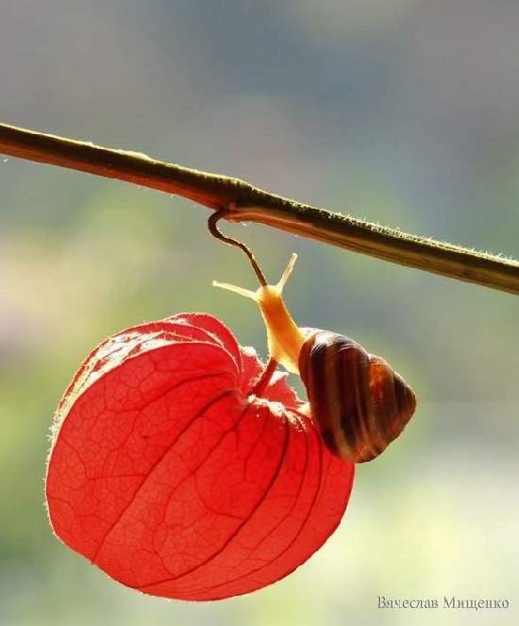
The width of the red physalis husk is 42 millimetres.
Lengthwise, the snail shell comes in at around 19 millimetres.
The snail shell sits 161 millimetres from the camera.
